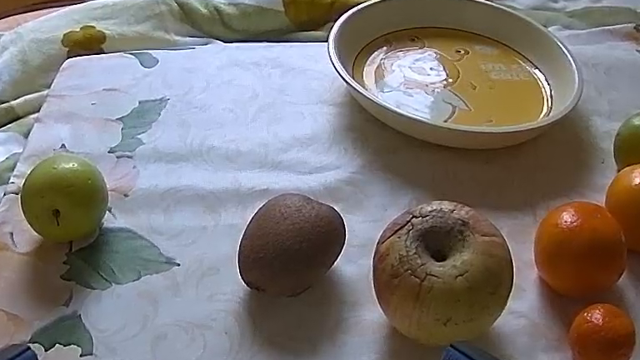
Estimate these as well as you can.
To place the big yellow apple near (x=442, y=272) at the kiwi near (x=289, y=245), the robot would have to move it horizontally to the left in the image.
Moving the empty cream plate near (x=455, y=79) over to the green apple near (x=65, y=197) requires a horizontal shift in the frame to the left.
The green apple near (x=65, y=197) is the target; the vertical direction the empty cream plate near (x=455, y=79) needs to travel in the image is down.
